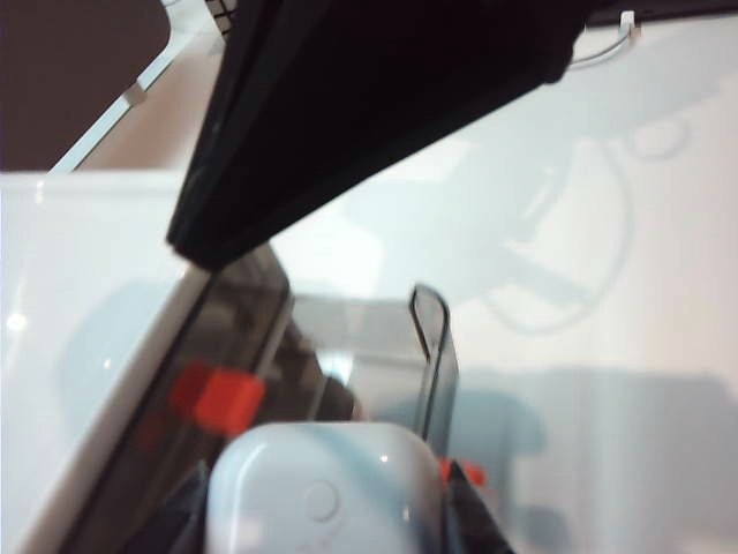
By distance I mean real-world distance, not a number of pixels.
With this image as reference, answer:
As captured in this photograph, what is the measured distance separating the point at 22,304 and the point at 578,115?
1.222 ft

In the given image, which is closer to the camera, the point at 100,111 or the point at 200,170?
the point at 200,170

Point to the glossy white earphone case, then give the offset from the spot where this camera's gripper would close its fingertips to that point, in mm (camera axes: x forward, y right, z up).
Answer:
(322, 492), offset (-10, 0, 3)

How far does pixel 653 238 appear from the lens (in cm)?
30.9

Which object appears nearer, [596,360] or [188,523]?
[188,523]

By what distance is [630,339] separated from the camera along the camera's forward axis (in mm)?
273

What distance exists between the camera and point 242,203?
0.349 feet

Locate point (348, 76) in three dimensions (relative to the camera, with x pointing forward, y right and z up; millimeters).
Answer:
(102, -6, 39)

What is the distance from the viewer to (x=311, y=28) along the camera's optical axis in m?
0.092

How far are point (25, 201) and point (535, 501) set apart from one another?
0.796 feet

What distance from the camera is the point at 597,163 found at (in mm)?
360

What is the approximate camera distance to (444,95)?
0.361ft

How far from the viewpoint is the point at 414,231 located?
36.0 cm

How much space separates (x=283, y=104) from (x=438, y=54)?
34mm

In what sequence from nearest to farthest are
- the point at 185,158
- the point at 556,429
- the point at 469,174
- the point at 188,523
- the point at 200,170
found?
the point at 188,523 → the point at 200,170 → the point at 556,429 → the point at 469,174 → the point at 185,158

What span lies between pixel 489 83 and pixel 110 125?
568 millimetres

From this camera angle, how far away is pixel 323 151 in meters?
0.108

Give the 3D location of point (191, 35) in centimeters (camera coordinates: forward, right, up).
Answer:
(67.7, -24.0, 31.3)
